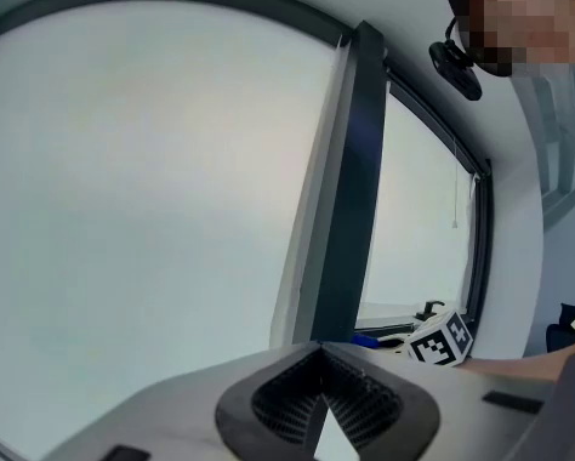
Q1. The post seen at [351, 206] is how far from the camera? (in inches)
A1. 12 inches

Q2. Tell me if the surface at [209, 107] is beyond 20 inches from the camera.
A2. no

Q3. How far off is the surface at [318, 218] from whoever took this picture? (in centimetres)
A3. 31 centimetres

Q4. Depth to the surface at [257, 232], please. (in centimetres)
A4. 34 centimetres

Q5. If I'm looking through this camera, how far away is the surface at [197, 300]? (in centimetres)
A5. 30 centimetres

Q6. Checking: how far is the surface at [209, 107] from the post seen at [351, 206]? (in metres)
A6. 0.33 metres

